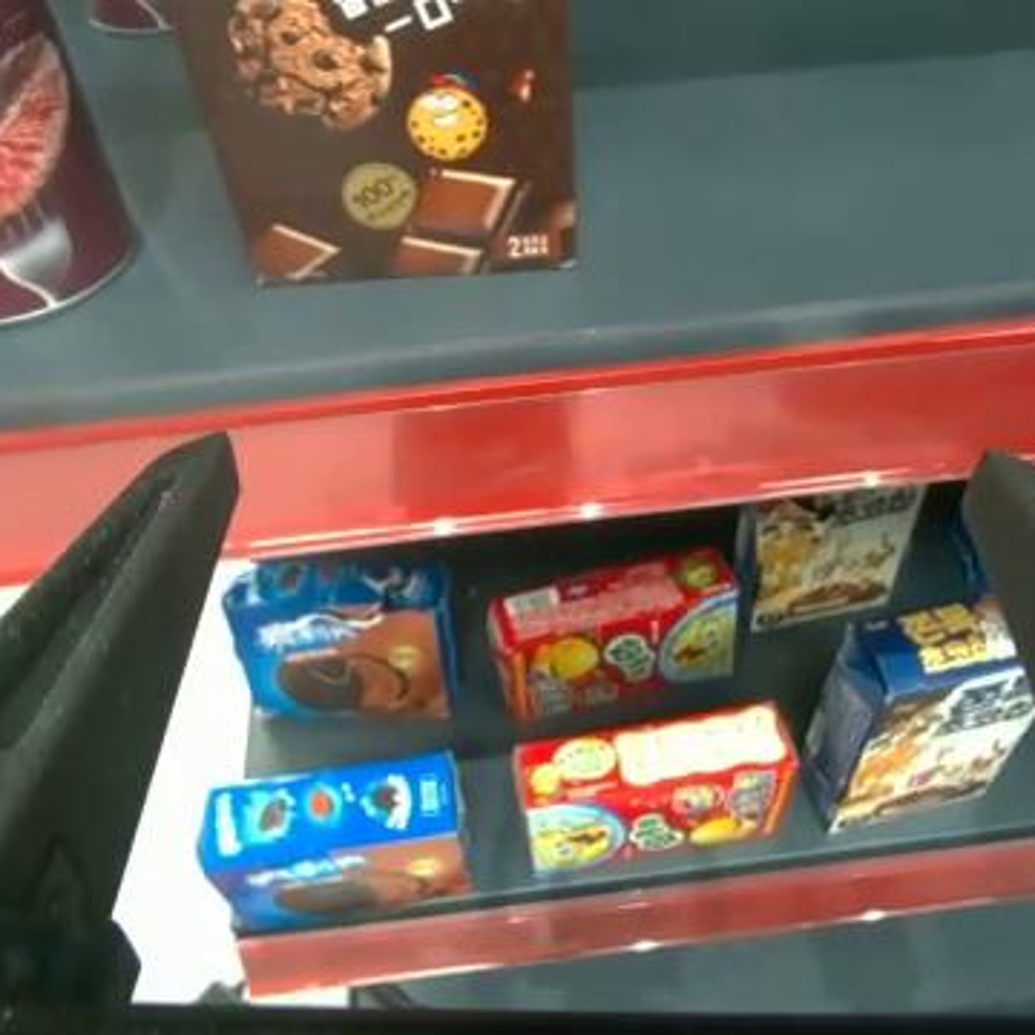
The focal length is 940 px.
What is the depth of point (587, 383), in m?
0.26
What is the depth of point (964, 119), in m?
0.32
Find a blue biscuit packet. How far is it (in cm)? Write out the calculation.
Position in the image: (332, 846)
Edges: (203, 863), (459, 826)
Size in the image = √((459 − 203)² + (863 − 826)²) = 259 px
Real size ≈ 14.4 cm
Distance from the camera = focal length × real size ÷ size in the image = 940 × 14.4 ÷ 259 = 52.3 cm
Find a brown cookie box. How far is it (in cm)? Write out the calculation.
Position in the image: (383, 102)
Edges: (215, 142), (571, 131)
Size in the image = √((571 − 215)² + (142 − 131)²) = 356 px
Real size ≈ 9.7 cm
Distance from the camera = focal length × real size ÷ size in the image = 940 × 9.7 ÷ 356 = 25.6 cm
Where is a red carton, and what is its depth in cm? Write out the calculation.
Position in the image: (625, 631)
Edges: (501, 660), (736, 606)
Size in the image = √((736 − 501)² + (660 − 606)²) = 241 px
Real size ≈ 15.7 cm
Distance from the camera = focal length × real size ÷ size in the image = 940 × 15.7 ÷ 241 = 61.2 cm
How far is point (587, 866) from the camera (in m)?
0.59
